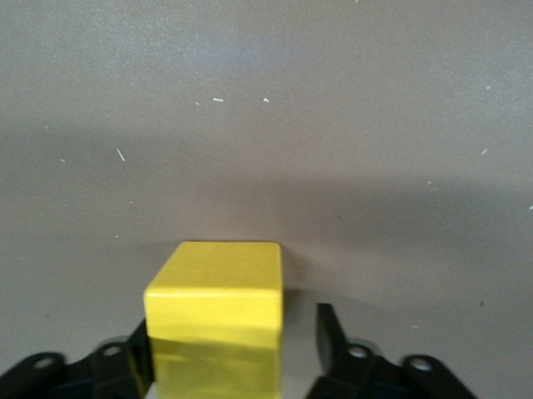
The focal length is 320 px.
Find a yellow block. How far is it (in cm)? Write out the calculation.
Pixel: (213, 301)
Edge pixels: (146, 320), (281, 320)
Size in pixels = 281 − 146 = 135 px
Actual size ≈ 5.0 cm
Distance from the camera = focal length × actual size ÷ size in pixels = 320 × 5.0 ÷ 135 = 11.9 cm
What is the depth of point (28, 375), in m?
0.097
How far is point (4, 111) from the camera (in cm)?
15.3
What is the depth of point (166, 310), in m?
0.119
